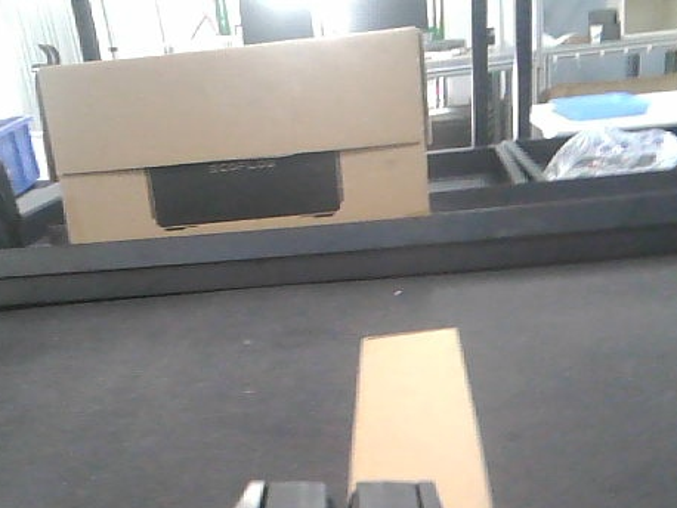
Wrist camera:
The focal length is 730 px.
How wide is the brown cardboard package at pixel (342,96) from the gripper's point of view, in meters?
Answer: 0.222 meters
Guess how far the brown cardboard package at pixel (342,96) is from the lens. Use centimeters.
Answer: 90.0 centimeters
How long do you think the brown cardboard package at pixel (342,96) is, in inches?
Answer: 18.5 inches
